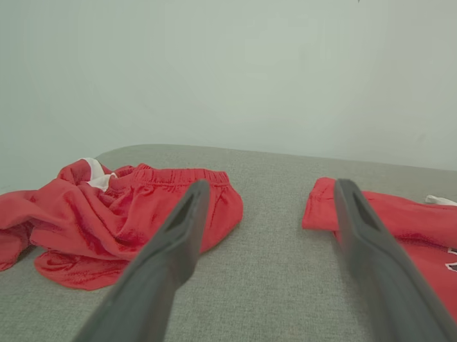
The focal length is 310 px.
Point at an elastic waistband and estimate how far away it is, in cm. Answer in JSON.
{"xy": [146, 174], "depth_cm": 29.2}
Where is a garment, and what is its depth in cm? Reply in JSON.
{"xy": [94, 214], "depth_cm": 26.4}
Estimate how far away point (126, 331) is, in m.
0.06
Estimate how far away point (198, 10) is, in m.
0.56
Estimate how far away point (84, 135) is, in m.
0.69
